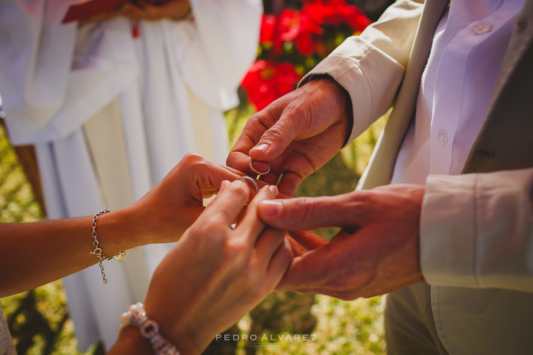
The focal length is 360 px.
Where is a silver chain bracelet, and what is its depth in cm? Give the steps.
Location: (99, 250)
Edge pixels: (96, 213), (106, 282)
Apparent size = √((106 - 96)² + (282 - 213)²) = 70 px
Real size ≈ 7.5 cm
Depth = focal length × real size / apparent size = 360 × 7.5 / 70 = 38.6 cm
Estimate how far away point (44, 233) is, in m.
0.366
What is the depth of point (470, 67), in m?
0.308
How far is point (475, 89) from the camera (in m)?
0.314
